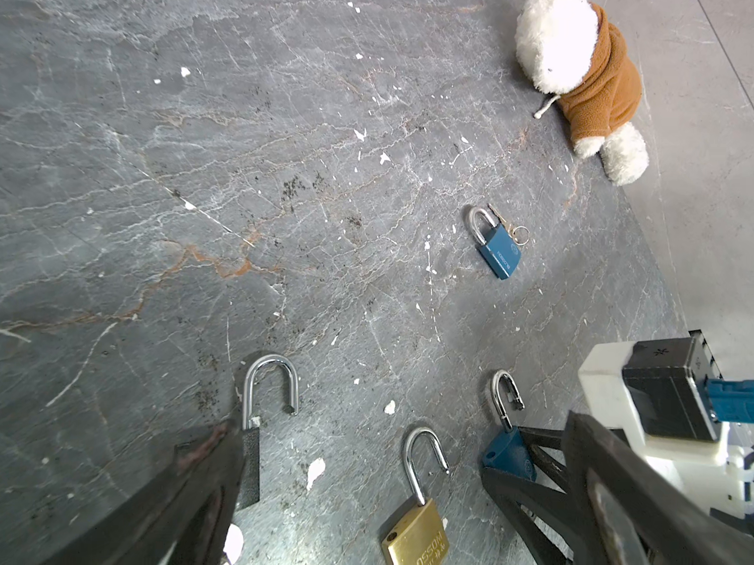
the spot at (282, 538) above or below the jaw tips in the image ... below
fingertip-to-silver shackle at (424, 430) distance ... 12.4 centimetres
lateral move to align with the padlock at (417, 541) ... right: 0.6 centimetres
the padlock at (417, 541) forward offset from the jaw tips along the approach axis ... 3.2 centimetres
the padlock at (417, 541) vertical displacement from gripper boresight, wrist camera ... down: 12.0 centimetres
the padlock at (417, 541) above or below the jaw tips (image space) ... below
